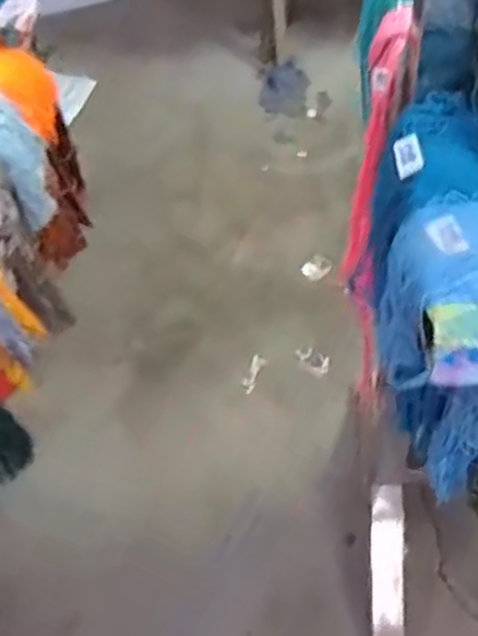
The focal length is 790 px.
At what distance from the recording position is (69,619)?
59.53 inches

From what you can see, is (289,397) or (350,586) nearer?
(350,586)

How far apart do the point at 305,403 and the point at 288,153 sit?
580 mm

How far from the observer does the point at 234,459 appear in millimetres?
1551

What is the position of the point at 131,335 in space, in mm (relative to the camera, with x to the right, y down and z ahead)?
(-201, 31, 1568)

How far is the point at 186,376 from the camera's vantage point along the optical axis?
5.176 ft

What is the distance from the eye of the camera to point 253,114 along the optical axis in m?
1.91

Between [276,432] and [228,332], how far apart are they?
0.717 feet

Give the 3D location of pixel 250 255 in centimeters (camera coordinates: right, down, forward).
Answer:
(2.7, -13.1, 164.4)

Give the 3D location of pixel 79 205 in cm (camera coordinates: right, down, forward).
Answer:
(-26.5, -19.3, 137.7)

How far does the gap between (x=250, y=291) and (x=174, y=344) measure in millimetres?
181

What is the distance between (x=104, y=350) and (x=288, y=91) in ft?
2.63

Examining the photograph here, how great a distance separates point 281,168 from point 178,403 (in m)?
0.57

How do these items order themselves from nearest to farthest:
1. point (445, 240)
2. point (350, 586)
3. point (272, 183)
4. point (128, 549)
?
point (445, 240)
point (350, 586)
point (128, 549)
point (272, 183)

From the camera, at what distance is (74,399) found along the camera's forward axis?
154.9 centimetres

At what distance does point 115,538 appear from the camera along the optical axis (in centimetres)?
154.2

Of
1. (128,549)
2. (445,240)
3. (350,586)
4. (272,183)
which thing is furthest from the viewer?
(272,183)

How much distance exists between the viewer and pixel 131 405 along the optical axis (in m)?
1.57

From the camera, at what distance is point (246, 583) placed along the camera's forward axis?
1.33 metres

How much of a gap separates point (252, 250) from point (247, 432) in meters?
0.38

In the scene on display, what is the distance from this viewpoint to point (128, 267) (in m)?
1.79

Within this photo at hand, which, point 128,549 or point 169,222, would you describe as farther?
point 169,222

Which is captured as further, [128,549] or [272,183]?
[272,183]
